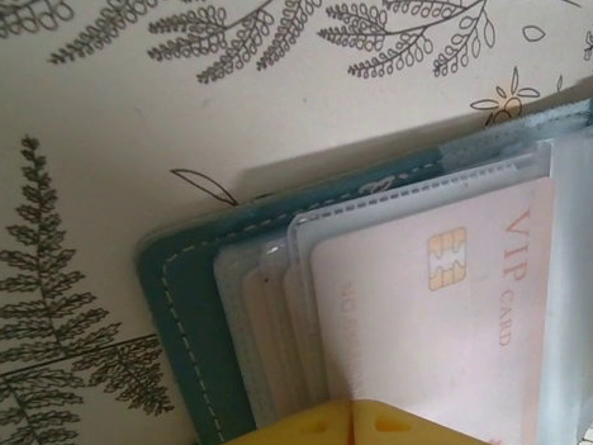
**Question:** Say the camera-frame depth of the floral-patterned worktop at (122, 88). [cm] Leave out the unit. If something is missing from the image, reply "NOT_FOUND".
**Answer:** 7.2

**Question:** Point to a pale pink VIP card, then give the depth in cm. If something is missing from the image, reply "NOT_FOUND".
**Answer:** (439, 303), 9.6 cm

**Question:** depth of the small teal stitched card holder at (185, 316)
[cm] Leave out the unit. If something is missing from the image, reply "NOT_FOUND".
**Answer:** 8.3

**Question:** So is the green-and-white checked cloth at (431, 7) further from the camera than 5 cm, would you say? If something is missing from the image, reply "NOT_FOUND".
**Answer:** NOT_FOUND

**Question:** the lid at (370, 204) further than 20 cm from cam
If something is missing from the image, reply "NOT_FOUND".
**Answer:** NOT_FOUND

